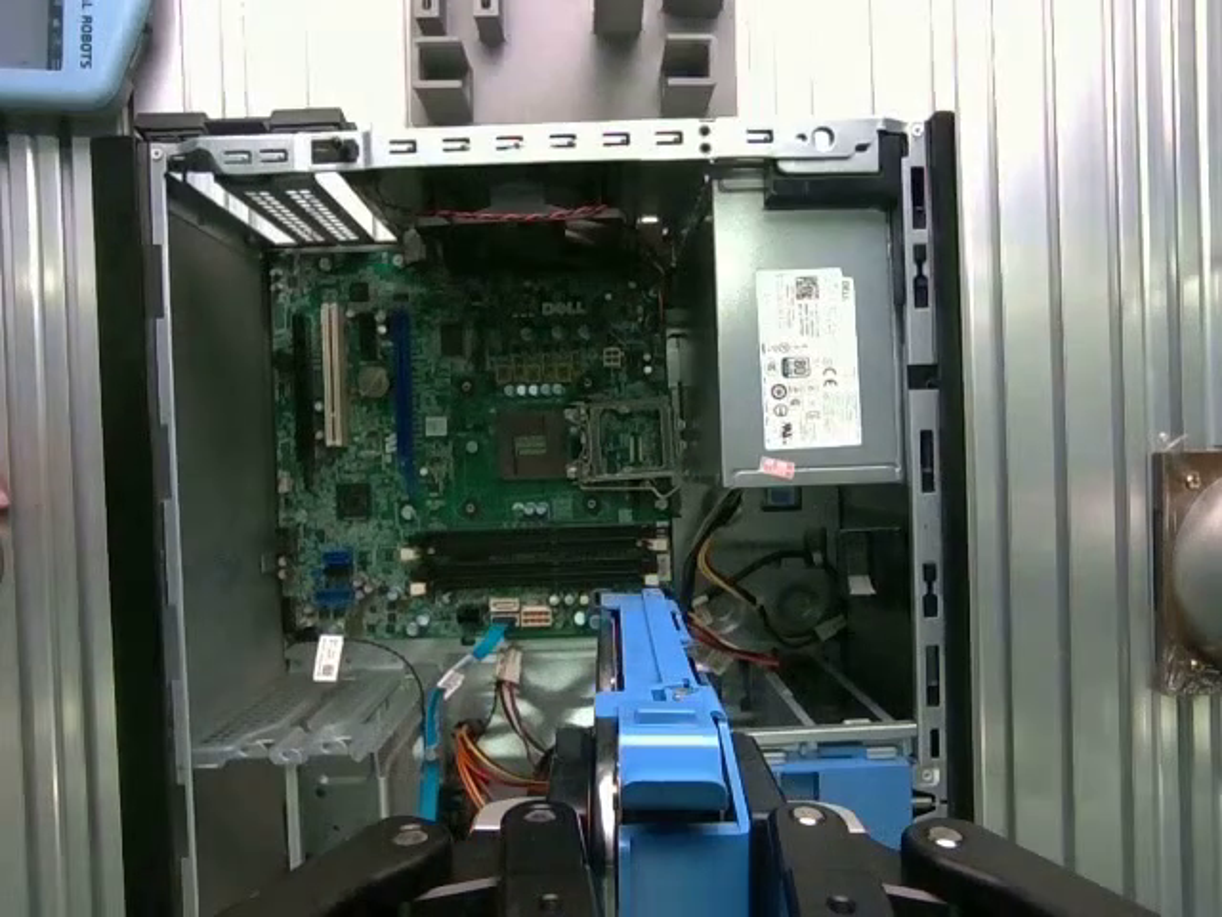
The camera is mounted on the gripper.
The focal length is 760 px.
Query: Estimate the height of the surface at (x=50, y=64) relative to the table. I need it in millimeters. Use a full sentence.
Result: The surface at (x=50, y=64) is 33 mm above the table.
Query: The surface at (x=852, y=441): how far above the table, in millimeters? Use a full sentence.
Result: Relative to the table, the height of the surface at (x=852, y=441) is 161 mm.
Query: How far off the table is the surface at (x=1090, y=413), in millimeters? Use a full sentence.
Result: Relative to the table, the height of the surface at (x=1090, y=413) is 0 mm.
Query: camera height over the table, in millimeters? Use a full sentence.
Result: The camera is 488 mm above the table.
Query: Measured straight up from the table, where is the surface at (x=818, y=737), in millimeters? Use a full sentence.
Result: Measured up from the table, the surface at (x=818, y=737) is at 166 mm.
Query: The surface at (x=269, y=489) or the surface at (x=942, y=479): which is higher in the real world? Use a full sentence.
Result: The one that's higher is the surface at (x=942, y=479).
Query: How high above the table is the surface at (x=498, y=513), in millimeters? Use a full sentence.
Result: Relative to the table, the height of the surface at (x=498, y=513) is 19 mm.
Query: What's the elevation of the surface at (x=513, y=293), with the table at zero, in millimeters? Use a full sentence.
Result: Measured up from the table, the surface at (x=513, y=293) is at 18 mm.
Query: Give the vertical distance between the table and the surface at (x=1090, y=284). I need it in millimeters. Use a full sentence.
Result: Measured up from the table, the surface at (x=1090, y=284) is at 0 mm.
